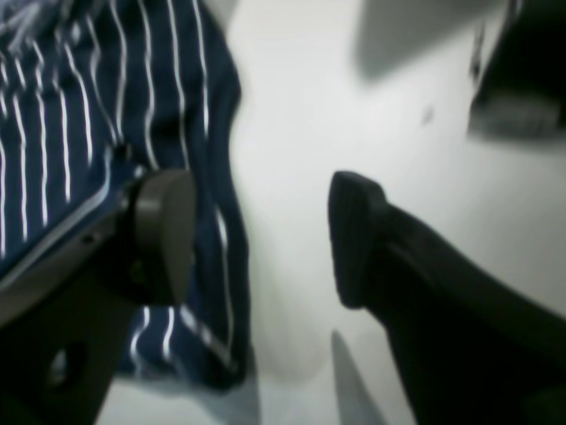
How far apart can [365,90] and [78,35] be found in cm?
27.1

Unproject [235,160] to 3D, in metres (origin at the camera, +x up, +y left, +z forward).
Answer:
(0.038, 0.035, 0.232)

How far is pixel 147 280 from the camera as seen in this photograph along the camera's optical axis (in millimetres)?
88

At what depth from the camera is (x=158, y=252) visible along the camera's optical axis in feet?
0.27

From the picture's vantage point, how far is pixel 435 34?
0.22 metres

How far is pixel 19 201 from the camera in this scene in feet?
0.88

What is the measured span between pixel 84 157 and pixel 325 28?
0.22 m

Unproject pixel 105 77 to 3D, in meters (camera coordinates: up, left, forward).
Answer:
(0.119, 0.156, 0.271)

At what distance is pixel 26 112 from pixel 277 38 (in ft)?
0.81

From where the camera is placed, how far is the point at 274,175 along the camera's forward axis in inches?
8.83

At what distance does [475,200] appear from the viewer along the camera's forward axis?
0.641 feet

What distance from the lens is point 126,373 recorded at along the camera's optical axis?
218mm

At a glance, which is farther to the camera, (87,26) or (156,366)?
(87,26)

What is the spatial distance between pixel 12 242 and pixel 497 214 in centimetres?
35.7

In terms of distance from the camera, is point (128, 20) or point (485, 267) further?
point (128, 20)

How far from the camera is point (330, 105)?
0.23 metres

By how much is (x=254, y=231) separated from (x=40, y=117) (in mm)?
240

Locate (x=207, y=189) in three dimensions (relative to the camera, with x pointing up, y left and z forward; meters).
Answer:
(0.016, 0.054, 0.229)

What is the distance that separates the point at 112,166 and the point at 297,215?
152 mm

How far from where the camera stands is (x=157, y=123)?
24.7 centimetres
